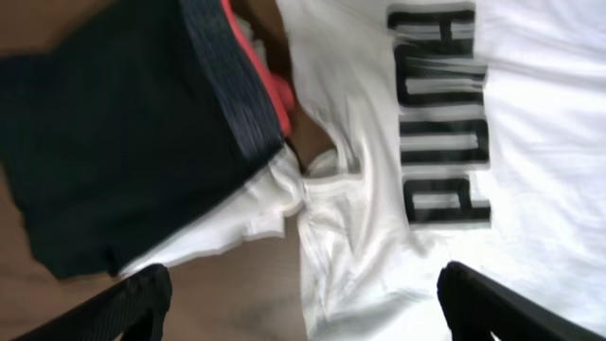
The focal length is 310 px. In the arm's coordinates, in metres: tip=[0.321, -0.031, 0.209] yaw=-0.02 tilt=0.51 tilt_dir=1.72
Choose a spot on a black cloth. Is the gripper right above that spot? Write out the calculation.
Black cloth: pixel (125, 161)
Where the gripper would land: (324, 214)
Offset right in the picture ≈ -0.141 m
Offset up in the picture ≈ 0.046 m
Picture right, in the arm's axes = (cos(yaw), sin(yaw)) = (cos(-0.02), sin(-0.02)) = (1.000, -0.020)
Picture up, in the arm's axes = (-sin(yaw), cos(yaw)) = (0.020, 1.000)
Move = offset right × picture right + offset up × picture up = -0.141 × (1.000, -0.020) + 0.046 × (0.020, 1.000) = (-0.140, 0.049) m
Goal = tip + move = (0.321, -0.031) + (-0.140, 0.049) = (0.181, 0.018) m
Distance to move = √((-0.140)² + 0.049²) = 0.148 m
Lined up (within 0.02 m)? 0.148 ≥ 0.02, so no
